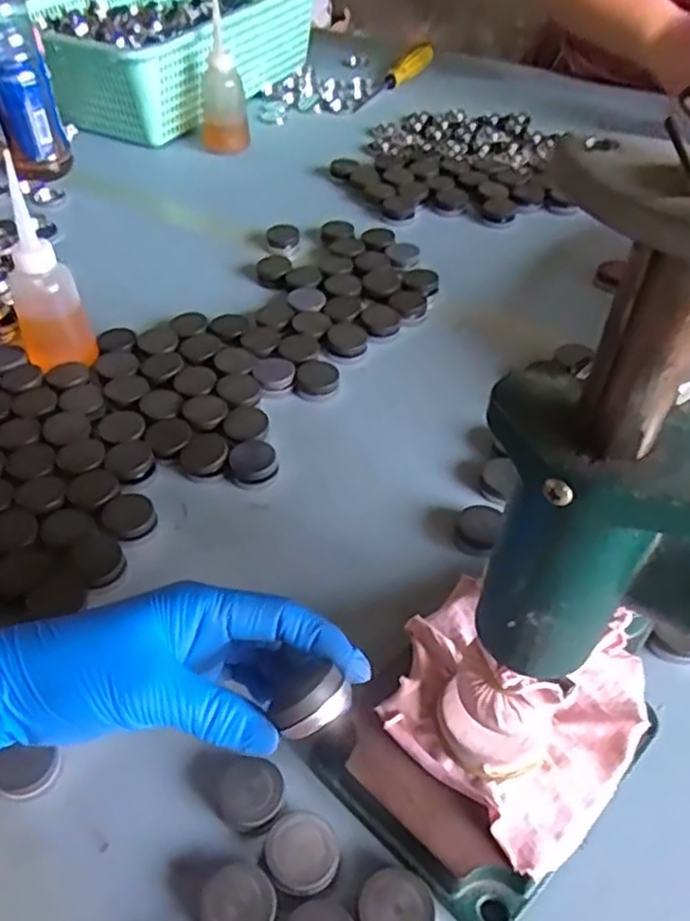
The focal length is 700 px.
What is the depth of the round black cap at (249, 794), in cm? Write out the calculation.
Opposite edges: (248, 756), (248, 833)
Actual span across the view ≈ 3.7 cm
Span in the image = 833 - 756 = 77 px
Depth = focal length × actual span / span in the image = 700 × 3.7 / 77 = 33.6 cm
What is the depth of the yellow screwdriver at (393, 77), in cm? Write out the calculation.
Opposite edges: (356, 111), (432, 45)
Actual span across the view ≈ 13.8 cm
Span in the image = √((432 - 356)² + (111 - 45)²) = 101 px
Depth = focal length × actual span / span in the image = 700 × 13.8 / 101 = 95.6 cm
